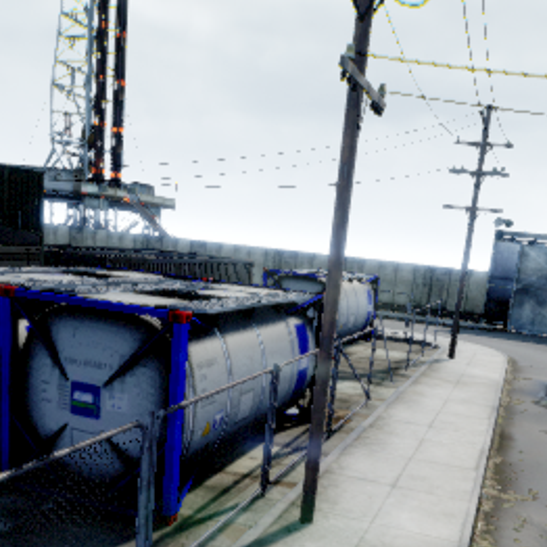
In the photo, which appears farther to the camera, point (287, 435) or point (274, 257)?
point (274, 257)

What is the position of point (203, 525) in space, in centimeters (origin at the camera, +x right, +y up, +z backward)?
(-100, -365, -911)

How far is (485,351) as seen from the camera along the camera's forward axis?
30797 mm

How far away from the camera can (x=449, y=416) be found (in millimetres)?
17205

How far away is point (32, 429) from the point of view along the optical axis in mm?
9991

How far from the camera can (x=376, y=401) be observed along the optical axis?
18131 millimetres

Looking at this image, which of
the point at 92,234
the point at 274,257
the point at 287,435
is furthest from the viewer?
the point at 92,234

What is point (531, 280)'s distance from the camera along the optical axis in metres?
43.6

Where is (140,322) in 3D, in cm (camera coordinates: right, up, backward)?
(-183, -77, -939)

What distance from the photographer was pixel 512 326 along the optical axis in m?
43.8

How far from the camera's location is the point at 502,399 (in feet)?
68.2

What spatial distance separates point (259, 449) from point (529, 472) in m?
5.83

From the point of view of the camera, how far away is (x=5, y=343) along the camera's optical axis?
32.6 ft

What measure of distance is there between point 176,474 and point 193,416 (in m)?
0.88

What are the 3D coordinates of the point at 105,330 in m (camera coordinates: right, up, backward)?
(-2.35, -0.90, -9.48)

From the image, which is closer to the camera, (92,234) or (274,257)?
(274,257)

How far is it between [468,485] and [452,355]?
16.3 metres

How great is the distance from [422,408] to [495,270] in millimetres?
28655

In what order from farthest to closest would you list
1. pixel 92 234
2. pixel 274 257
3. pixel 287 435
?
pixel 92 234 > pixel 274 257 > pixel 287 435

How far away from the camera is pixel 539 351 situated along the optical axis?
1353 inches

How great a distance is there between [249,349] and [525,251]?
3643 centimetres

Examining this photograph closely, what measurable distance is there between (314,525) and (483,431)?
8000 mm
